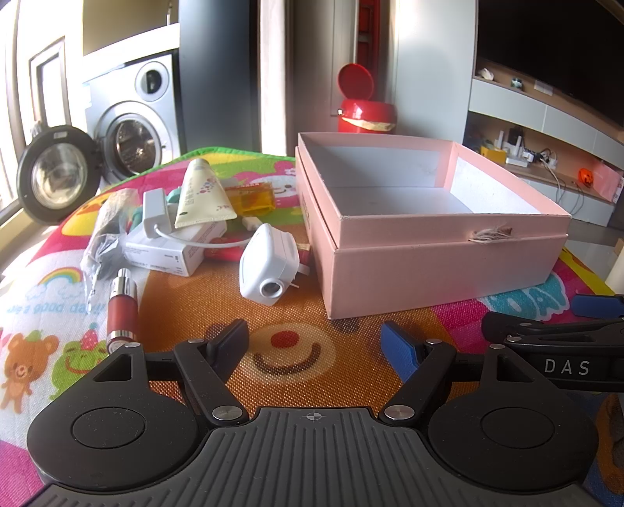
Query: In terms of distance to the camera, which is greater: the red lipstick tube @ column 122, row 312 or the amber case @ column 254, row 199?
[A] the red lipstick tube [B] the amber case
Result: [B] the amber case
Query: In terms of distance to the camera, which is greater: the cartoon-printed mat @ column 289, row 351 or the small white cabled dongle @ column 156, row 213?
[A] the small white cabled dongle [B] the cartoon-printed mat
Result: [A] the small white cabled dongle
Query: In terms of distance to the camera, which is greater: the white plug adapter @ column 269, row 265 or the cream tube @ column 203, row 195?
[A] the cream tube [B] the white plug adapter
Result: [A] the cream tube
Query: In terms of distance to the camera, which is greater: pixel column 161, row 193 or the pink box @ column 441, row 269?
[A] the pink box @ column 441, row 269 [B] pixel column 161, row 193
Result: [B] pixel column 161, row 193
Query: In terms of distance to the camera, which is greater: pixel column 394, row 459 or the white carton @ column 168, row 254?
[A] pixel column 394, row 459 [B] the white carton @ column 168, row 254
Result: [B] the white carton @ column 168, row 254
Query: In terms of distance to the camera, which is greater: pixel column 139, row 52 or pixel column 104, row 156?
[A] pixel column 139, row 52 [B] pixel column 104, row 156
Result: [B] pixel column 104, row 156
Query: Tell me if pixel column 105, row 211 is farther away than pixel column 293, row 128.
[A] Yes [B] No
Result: [B] No
